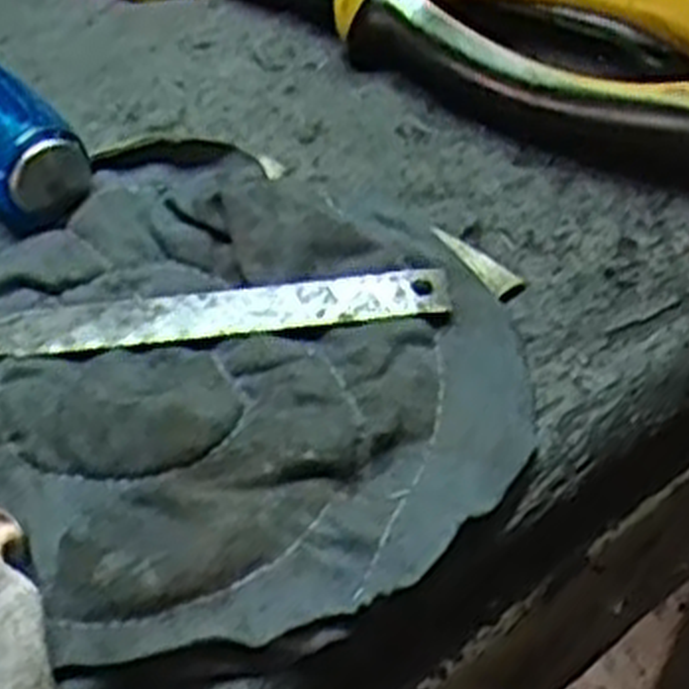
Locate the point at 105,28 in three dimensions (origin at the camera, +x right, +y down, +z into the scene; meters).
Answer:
(-0.072, -0.096, 0.365)

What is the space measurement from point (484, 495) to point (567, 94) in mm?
121

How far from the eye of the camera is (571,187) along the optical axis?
30.9cm

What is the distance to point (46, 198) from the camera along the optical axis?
299 mm

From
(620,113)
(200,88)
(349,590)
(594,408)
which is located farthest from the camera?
(200,88)

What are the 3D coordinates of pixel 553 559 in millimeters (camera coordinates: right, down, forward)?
(49, 50, 264)

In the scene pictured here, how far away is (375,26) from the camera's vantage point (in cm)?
33.6

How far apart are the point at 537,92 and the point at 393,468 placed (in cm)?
12.0

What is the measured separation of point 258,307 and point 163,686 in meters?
0.094

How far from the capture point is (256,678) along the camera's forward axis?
0.724ft

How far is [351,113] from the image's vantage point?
0.334 m

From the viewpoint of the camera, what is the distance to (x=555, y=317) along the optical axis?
277 millimetres

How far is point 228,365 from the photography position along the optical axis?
0.269m

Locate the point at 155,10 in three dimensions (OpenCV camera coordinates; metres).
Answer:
(-0.058, -0.102, 0.367)

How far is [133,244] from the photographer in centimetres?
29.3

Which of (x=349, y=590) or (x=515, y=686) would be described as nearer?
(x=349, y=590)

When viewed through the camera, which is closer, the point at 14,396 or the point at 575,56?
the point at 14,396

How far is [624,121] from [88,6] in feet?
0.579

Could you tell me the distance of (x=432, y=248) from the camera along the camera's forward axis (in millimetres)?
283

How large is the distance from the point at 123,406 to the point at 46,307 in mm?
43

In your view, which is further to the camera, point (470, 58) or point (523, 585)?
point (470, 58)

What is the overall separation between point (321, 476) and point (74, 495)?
5.4 centimetres

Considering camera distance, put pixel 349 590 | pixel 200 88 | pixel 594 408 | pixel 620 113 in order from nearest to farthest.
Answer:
pixel 349 590 → pixel 594 408 → pixel 620 113 → pixel 200 88
